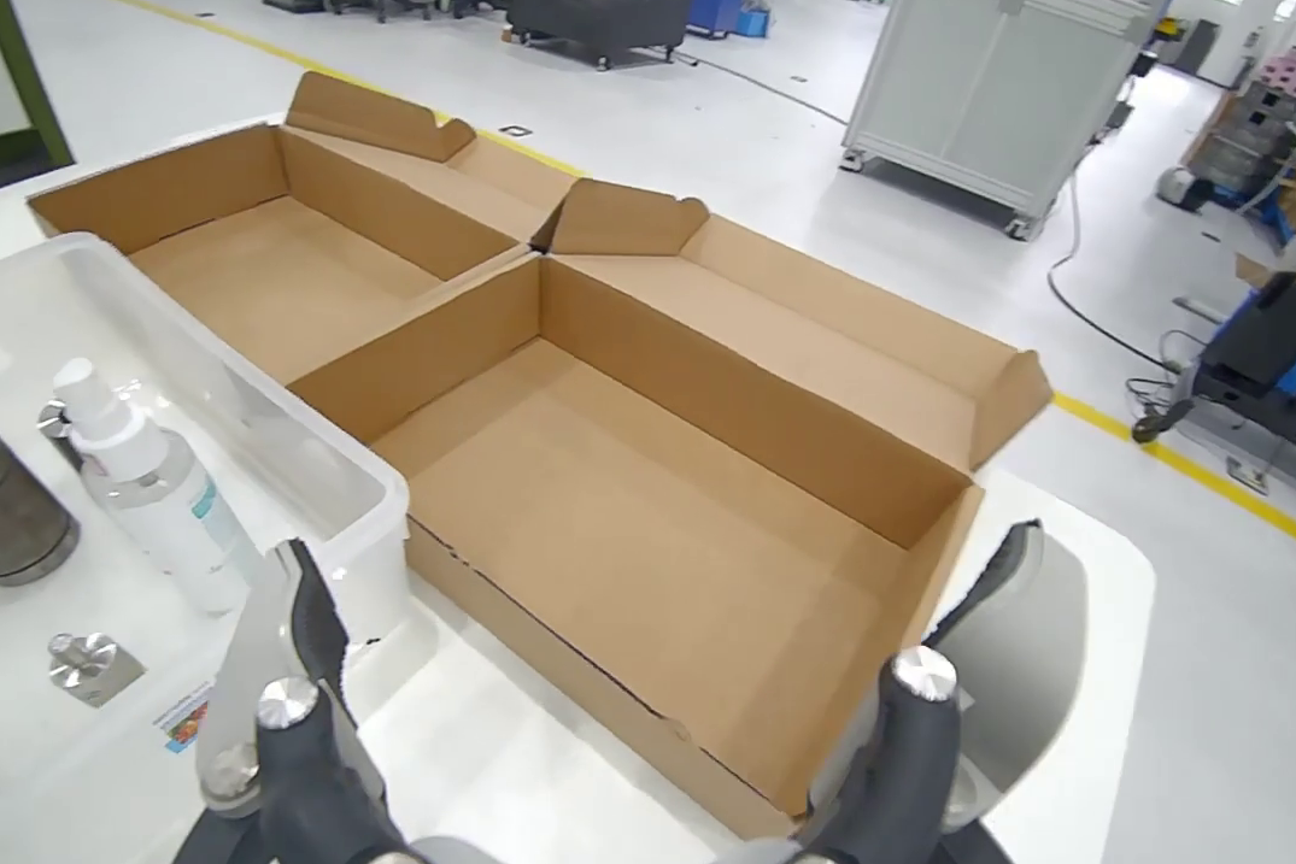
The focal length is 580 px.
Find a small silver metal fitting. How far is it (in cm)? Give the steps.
Pixel: (95, 666)
Opposite edges: (67, 693), (113, 639)
Size in the image = √((113 − 67)² + (693 − 639)²) = 71 px
Actual size ≈ 2.8 cm
Depth = focal length × actual size / size in the image = 580 × 2.8 / 71 = 22.9 cm
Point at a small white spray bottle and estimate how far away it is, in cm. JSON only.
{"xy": [151, 480], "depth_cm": 22.2}
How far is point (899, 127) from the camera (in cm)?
226.9
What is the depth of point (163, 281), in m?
0.45
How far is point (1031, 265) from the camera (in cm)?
212.6
